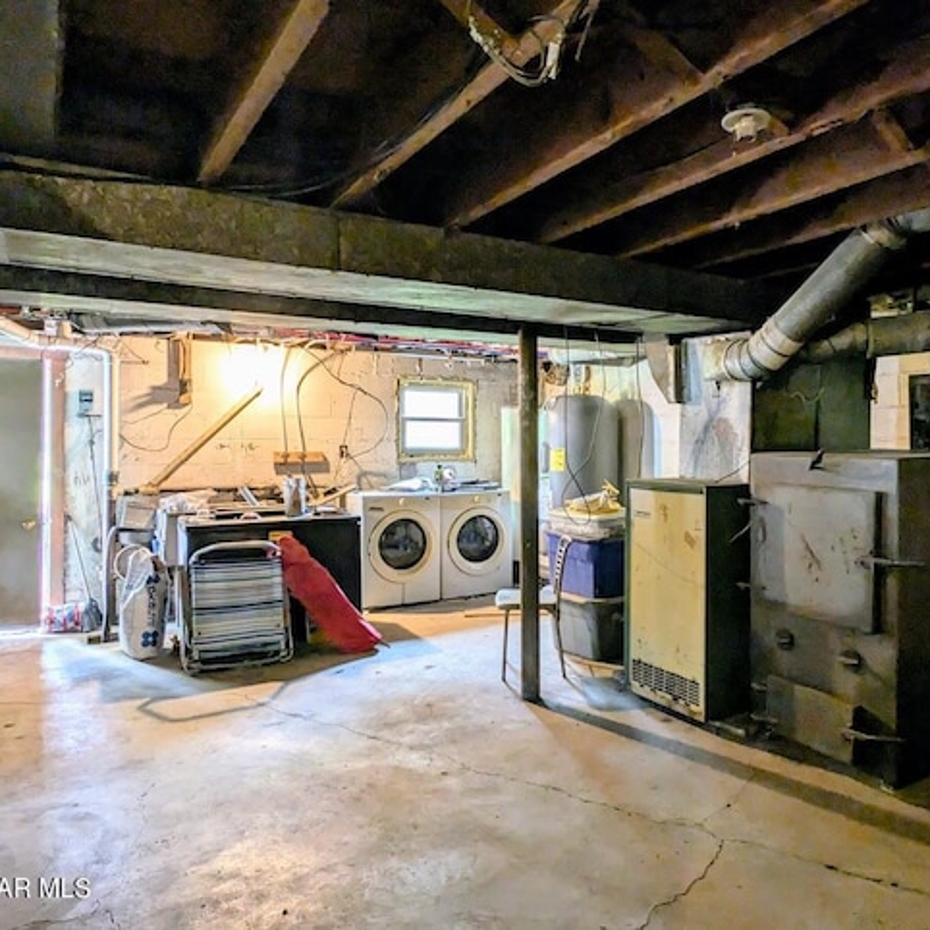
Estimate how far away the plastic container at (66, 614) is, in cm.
527.3
